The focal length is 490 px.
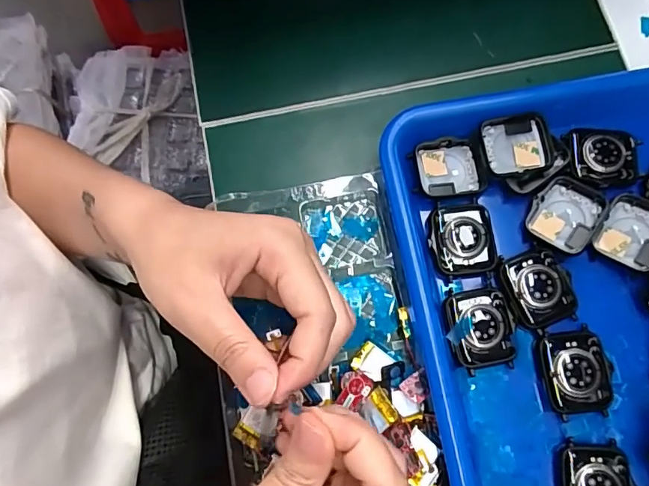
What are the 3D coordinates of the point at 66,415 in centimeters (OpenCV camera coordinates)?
(-14.2, 9.6, 27.7)

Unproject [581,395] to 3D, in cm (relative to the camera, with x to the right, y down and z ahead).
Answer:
(13.8, 8.2, 25.3)

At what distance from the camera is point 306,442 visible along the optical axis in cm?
18.0

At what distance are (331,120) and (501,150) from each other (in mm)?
119

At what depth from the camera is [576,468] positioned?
0.808 ft

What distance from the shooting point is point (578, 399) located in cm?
25.4

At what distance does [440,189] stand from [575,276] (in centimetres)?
9.3

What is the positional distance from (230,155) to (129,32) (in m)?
0.860

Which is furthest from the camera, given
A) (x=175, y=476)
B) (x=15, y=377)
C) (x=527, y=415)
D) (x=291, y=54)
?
(x=291, y=54)

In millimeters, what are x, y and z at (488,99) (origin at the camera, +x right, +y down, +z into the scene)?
(98, -86, 284)

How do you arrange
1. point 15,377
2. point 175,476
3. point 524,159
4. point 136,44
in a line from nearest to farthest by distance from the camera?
point 15,377 → point 524,159 → point 175,476 → point 136,44

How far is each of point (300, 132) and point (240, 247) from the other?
16.2 cm

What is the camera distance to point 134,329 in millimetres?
402

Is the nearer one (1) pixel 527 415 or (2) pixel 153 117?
(1) pixel 527 415

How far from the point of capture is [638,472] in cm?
25.2

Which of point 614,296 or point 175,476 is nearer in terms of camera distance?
point 614,296

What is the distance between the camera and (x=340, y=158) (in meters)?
0.368

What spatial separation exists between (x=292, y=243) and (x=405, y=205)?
96 millimetres

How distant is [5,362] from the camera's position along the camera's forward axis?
228 millimetres

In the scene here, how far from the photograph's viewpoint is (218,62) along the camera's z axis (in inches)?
18.45

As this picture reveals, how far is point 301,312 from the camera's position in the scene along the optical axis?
0.199 metres

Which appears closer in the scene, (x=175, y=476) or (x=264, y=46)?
(x=175, y=476)

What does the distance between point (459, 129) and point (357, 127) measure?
0.085m
